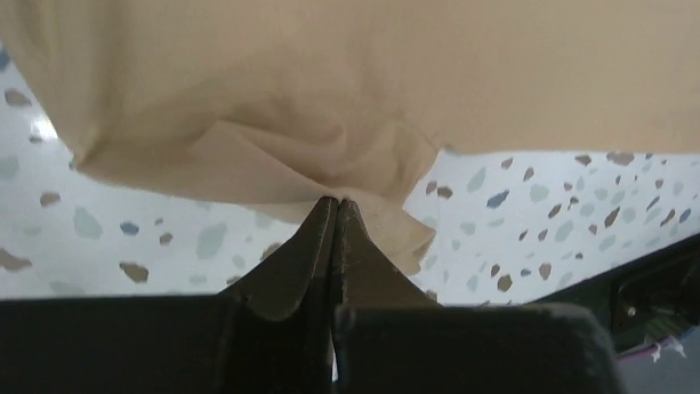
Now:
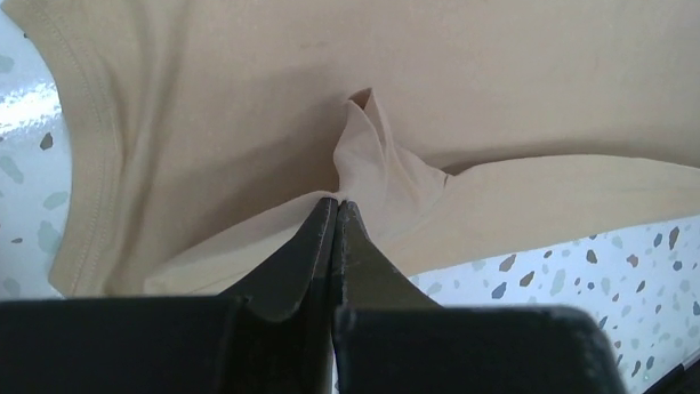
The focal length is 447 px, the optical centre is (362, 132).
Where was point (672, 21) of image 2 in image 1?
out of view
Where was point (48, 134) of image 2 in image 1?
out of view
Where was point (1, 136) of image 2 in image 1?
out of view
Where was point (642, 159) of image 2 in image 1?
out of view
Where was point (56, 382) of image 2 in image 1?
on the gripper
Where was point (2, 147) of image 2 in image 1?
out of view
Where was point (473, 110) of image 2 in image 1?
out of view
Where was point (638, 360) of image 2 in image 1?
[674, 209]
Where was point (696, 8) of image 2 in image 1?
out of view
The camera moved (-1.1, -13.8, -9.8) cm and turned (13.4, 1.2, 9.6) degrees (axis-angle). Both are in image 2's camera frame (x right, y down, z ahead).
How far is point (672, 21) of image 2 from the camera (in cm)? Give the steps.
Same point in image 1: out of view, so can't triangulate
Estimated depth ≈ 44.7 cm
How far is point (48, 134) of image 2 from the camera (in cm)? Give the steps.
Same point in image 1: out of view, so can't triangulate
Estimated depth ≈ 26.0 cm
